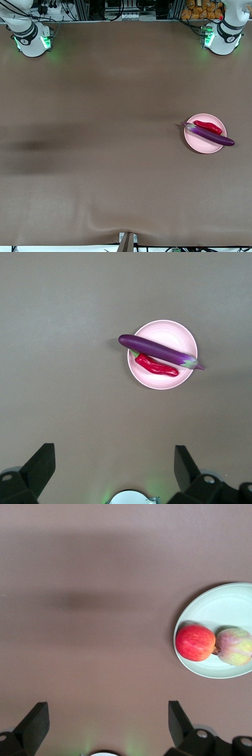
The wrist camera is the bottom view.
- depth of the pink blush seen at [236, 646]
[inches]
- The pink blush seen at [236, 646] sits about 15.4 inches away.
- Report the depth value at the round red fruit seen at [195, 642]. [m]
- The round red fruit seen at [195, 642] sits about 0.392 meters away.
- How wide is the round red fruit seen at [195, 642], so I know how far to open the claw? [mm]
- The round red fruit seen at [195, 642]: about 76 millimeters.
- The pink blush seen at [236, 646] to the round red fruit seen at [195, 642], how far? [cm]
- Estimated: 7.9 centimeters.
